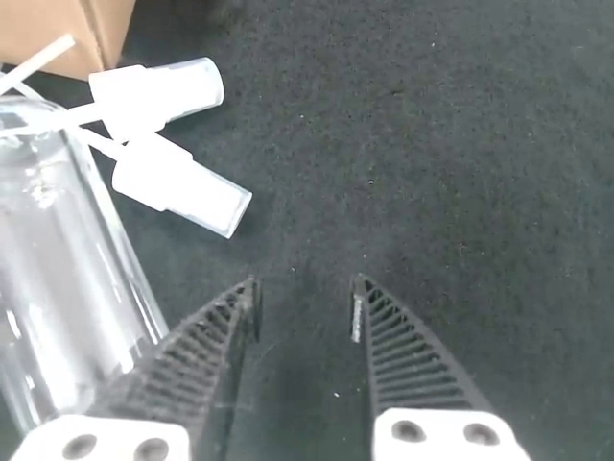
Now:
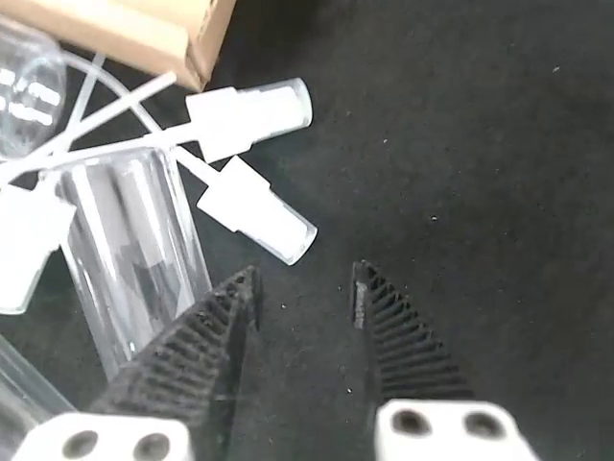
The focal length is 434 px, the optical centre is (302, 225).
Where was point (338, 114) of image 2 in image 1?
[251, 97]
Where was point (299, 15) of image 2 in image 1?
[196, 18]
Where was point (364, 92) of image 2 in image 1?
[272, 76]
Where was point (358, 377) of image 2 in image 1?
[340, 374]
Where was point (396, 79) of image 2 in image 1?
[299, 62]
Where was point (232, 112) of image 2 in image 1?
[140, 90]
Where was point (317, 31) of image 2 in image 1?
[215, 29]
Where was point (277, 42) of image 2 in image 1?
[179, 41]
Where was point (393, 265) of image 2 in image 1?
[344, 236]
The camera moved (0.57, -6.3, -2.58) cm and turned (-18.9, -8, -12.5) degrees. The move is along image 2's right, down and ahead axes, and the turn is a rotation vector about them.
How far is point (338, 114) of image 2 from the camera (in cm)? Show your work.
Match in image 1: (251, 97)
Lens distortion: small
With the camera's turn undone = (251, 97) rotated by (18.9, 8, 12.5) degrees = (360, -84)
Disparity in y = -84 − 114 = -198 px
Pixels from centre = -84 − 225 = -309 px
Depth = (focal length × move down − pixels from centre × move ahead) ÷ disparity = (434 × (-6.3) − (-309) × (-2.58)) ÷ (-198) = (-2734.2 − 797.22) ÷ (-198) = -3531.42 ÷ (-198) = 17.8 cm
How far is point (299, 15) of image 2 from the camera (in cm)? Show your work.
Match in image 1: (196, 18)
Lens distortion: small
With the camera's turn undone = (196, 18) rotated by (18.9, 8, 12.5) degrees = (316, -210)
Disparity in y = -210 − 15 = -225 px
Pixels from centre = -210 − 225 = -435 px
Depth = (focal length × move down − pixels from centre × move ahead) ÷ disparity = (434 × (-6.3) − (-435) × (-2.58)) ÷ (-225) = (-2734.2 − 1122.3) ÷ (-225) = -3856.5 ÷ (-225) = 17.1 cm
